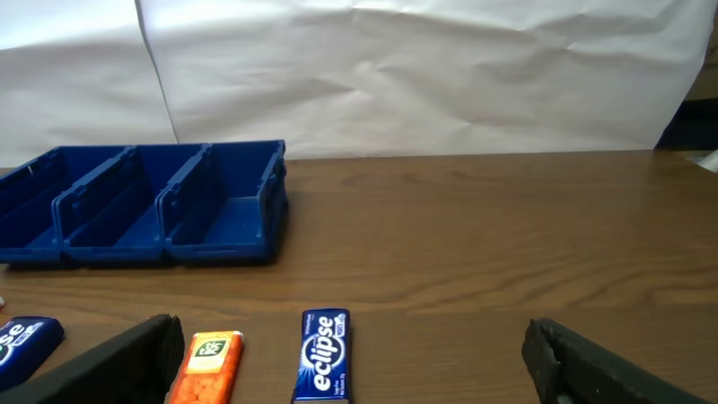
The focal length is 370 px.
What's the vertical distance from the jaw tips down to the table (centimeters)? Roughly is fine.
I'd estimate 17 centimeters.

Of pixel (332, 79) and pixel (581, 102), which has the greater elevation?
It's pixel (332, 79).

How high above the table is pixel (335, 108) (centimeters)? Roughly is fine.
It's 9 centimeters up.

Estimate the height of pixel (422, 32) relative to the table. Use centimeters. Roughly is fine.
It's 19 centimeters up.

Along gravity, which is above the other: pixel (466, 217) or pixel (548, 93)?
It's pixel (548, 93).

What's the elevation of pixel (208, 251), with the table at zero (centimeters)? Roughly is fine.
It's 3 centimeters up.

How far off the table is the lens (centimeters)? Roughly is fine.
It's 25 centimeters up.

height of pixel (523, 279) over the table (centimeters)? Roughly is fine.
Its height is 0 centimeters.

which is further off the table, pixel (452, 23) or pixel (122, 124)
It's pixel (452, 23).

